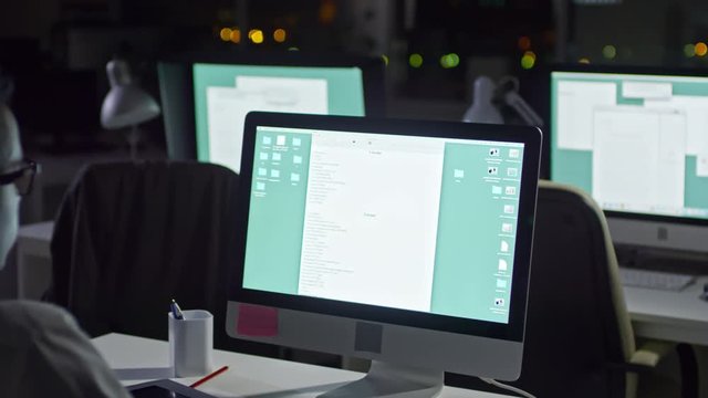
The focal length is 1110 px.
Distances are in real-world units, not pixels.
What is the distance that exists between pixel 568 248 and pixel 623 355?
0.97 feet

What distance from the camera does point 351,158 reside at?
6.09ft

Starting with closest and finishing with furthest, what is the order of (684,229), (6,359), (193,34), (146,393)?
(6,359) < (146,393) < (684,229) < (193,34)

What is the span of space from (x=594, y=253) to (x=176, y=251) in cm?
95

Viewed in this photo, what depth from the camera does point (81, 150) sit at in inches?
209

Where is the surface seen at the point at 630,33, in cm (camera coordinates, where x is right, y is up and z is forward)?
(144, 86, 577)

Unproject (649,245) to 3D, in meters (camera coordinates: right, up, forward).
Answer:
(0.86, -0.14, 3.22)

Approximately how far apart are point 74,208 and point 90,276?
0.54ft

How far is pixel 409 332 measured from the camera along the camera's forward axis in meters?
1.81

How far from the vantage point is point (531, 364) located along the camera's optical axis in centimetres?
240

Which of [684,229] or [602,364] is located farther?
[684,229]

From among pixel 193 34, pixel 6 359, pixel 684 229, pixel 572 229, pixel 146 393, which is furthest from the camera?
pixel 193 34

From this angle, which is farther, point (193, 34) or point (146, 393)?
point (193, 34)

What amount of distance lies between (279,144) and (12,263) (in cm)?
194

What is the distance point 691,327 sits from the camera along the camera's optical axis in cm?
263

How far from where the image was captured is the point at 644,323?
268cm

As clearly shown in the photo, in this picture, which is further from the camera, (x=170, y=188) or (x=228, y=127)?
(x=228, y=127)

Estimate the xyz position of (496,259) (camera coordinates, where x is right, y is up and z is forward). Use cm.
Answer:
(23, -10, 177)

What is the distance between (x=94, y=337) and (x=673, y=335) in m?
1.35

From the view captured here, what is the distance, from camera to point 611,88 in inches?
122

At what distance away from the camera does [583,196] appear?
7.37 feet

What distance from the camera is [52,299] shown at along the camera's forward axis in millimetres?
2623

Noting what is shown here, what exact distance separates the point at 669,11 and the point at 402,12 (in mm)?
1605
